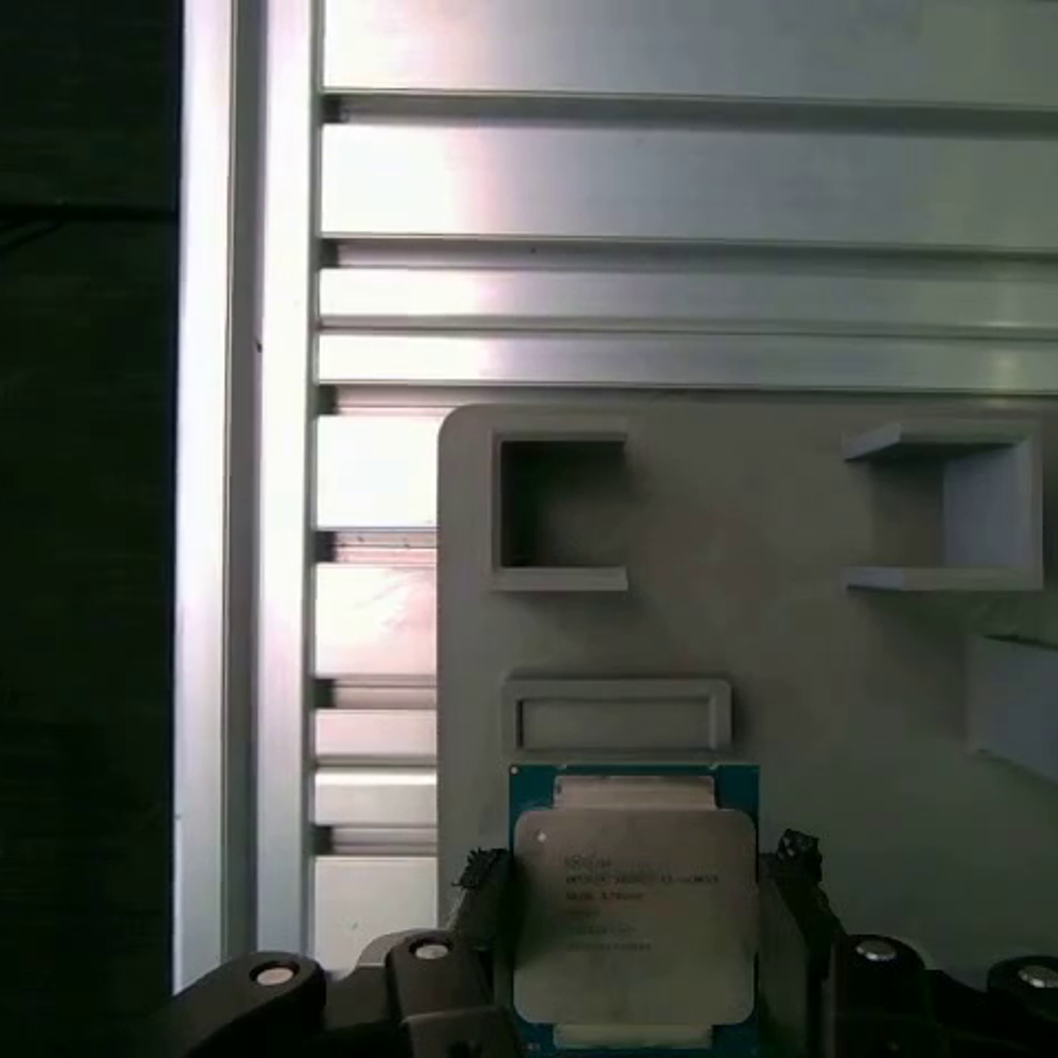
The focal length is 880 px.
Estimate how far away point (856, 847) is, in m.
0.233
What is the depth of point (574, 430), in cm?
20.0
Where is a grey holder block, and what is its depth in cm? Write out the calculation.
Location: (988, 457)
Endpoints: (943, 419), (943, 589)
Size in the image = 589 - 419 = 170 px
Actual size ≈ 3.9 cm
Depth = focal length · actual size / size in the image = 880 · 3.9 / 170 = 20.2 cm
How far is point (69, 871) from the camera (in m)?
1.057
